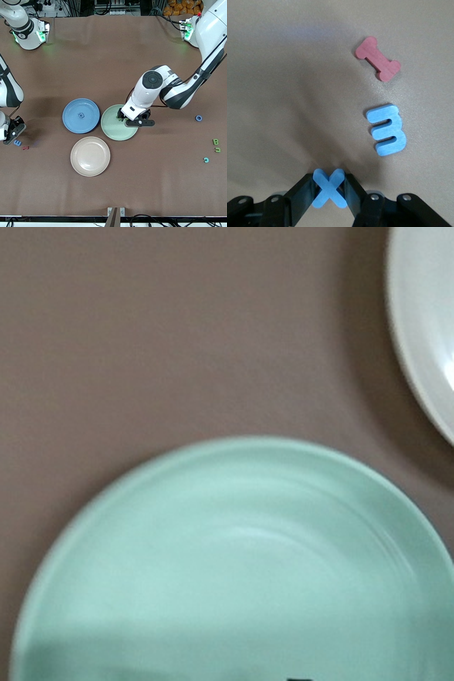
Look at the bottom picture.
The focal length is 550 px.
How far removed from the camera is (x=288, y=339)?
0.843ft

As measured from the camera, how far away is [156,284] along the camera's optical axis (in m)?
0.241

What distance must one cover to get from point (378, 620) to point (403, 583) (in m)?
0.021

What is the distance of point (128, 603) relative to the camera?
0.749 feet

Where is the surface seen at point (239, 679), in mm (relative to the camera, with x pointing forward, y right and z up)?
(242, 5, -101)

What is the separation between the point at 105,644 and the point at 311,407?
14.0 centimetres

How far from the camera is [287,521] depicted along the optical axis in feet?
0.814

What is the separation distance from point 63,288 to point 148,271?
37 millimetres

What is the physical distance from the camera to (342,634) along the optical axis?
25.6 centimetres

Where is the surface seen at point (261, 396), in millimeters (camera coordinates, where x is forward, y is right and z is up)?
(253, 15, 25)

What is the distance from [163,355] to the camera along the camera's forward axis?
0.241 m

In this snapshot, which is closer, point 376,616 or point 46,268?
point 46,268

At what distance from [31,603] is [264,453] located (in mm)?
110

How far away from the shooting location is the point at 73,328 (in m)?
0.231

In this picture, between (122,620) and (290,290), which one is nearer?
(122,620)

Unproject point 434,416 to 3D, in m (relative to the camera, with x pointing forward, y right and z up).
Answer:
(0.251, 0.089, 0.016)

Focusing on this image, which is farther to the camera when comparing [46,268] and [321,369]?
[321,369]

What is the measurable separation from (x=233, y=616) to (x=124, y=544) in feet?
0.196

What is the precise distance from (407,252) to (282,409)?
8.7 centimetres

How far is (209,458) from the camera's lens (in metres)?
0.225

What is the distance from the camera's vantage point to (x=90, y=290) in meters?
0.233
